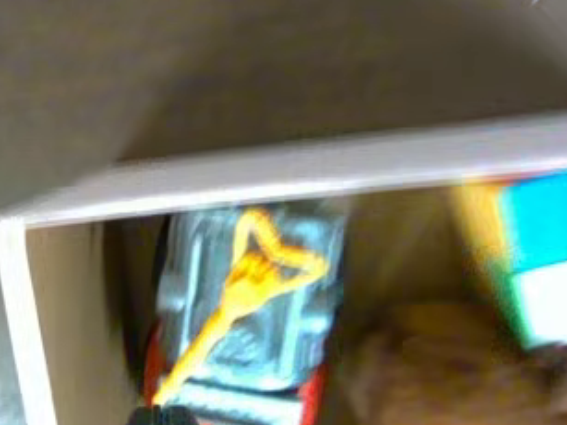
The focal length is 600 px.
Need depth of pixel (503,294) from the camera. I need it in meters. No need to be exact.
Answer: 0.20 m
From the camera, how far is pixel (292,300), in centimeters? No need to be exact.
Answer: 17 cm
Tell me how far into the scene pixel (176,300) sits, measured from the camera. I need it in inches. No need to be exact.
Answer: 7 in
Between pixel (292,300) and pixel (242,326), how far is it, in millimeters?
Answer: 16 mm
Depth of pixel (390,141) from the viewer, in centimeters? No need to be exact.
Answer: 22 cm
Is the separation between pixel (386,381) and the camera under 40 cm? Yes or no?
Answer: yes
